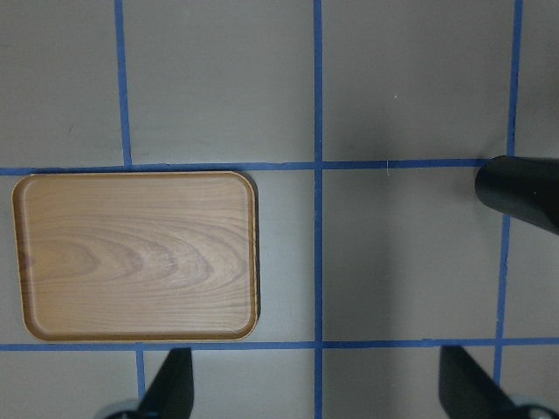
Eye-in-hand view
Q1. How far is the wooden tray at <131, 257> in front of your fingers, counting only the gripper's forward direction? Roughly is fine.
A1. 37 cm

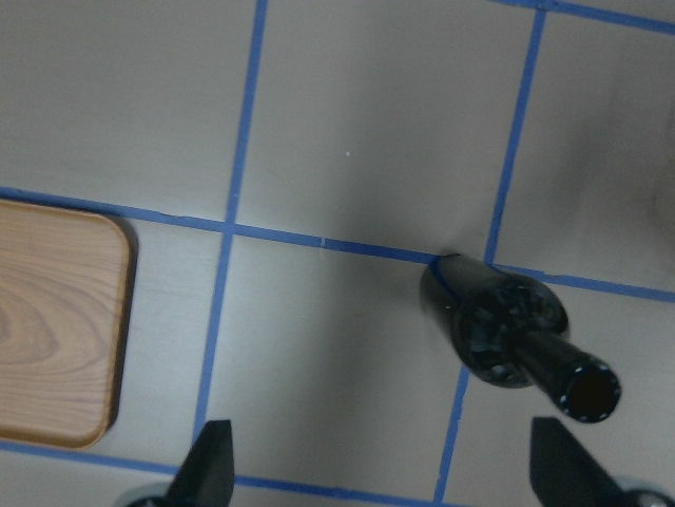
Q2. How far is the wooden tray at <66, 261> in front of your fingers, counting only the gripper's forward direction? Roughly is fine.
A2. 29 cm

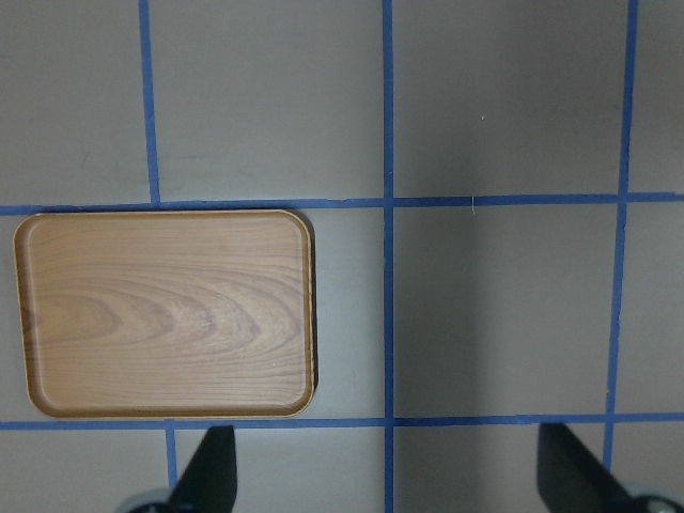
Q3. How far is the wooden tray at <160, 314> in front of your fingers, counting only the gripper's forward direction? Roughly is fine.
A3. 37 cm

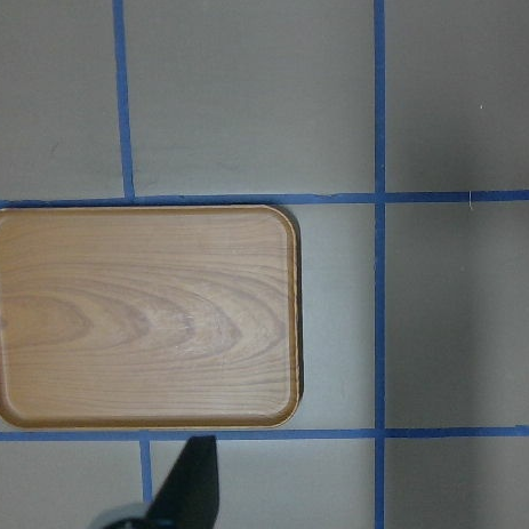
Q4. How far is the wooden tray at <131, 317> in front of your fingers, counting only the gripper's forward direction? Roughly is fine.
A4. 36 cm

